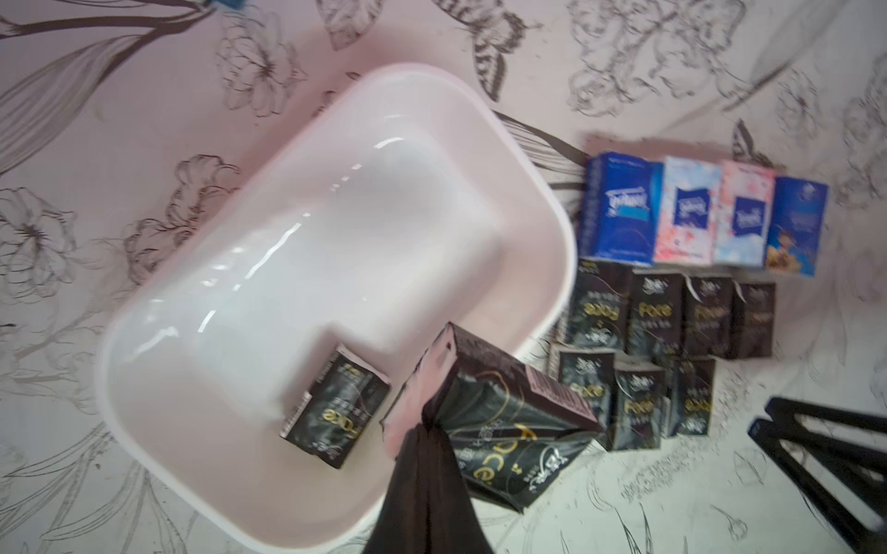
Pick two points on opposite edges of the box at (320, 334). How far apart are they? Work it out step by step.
Real span ≈ 24.8 cm
Edge pixels: (172, 490), (510, 136)
Span in pixels = sqrt((510 - 172)^2 + (490 - 136)^2) = 489 px
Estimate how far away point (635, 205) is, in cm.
22.6
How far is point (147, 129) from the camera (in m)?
0.198
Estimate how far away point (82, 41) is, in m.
0.189
